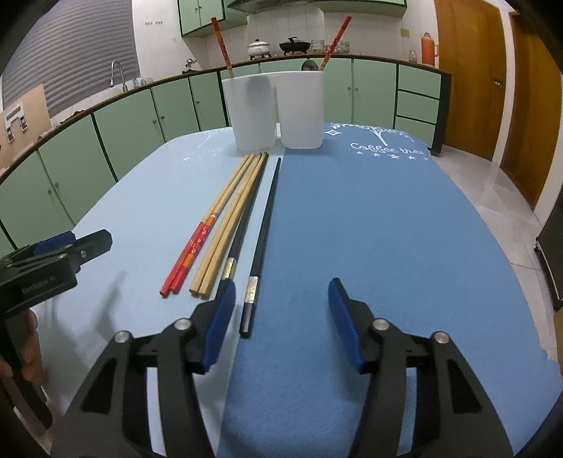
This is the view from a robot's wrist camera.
In this image, the depth of the surface at (314, 276) is roughly 14.5 centimeters.
The surface at (424, 229) is more remote from the camera than the surface at (201, 389) by 7.8 centimeters.
The Euclidean distance from the surface at (262, 242) to the surface at (424, 229) measures 14.6 centimeters.
From where the picture was taken, the surface at (341, 236) is about 17.0 centimeters away.
The z-distance from the camera to the surface at (194, 163) is 31.4 centimeters.
The distance of the surface at (171, 211) from the surface at (341, 236) is about 18.2 centimeters.
Of the two, the surface at (262, 242) and the surface at (171, 211), the one nearest the camera is the surface at (262, 242).
